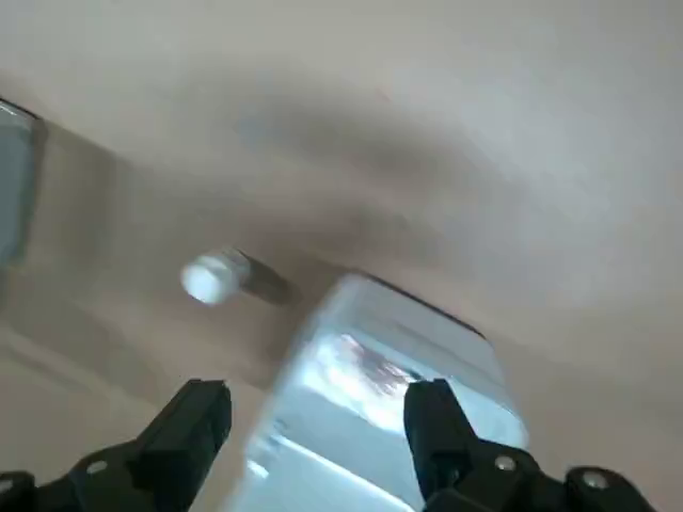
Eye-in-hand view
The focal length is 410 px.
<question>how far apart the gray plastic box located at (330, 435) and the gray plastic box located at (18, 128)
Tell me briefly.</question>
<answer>Somewhere around 39.7 cm.</answer>
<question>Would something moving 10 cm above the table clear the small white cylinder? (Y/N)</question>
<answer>Y</answer>
